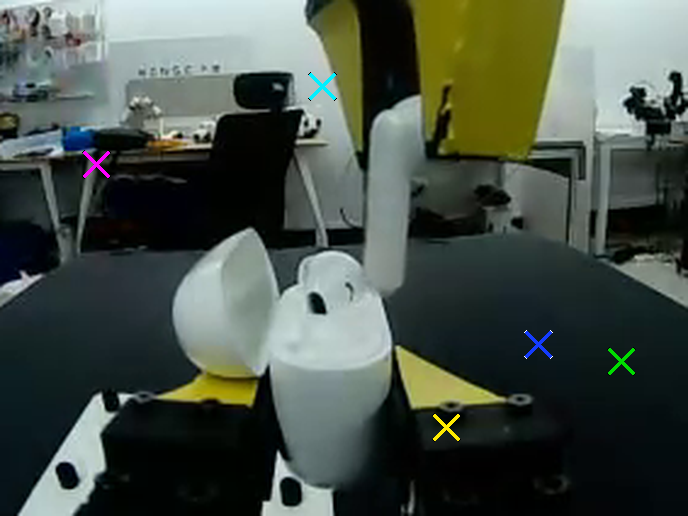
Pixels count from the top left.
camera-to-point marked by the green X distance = 0.360 metres
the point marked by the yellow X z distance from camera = 0.082 metres
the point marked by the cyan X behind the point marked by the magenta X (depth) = 0.445 metres
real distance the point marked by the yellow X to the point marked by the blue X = 0.356 metres
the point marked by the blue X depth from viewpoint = 0.405 metres
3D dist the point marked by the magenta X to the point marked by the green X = 2.694 metres
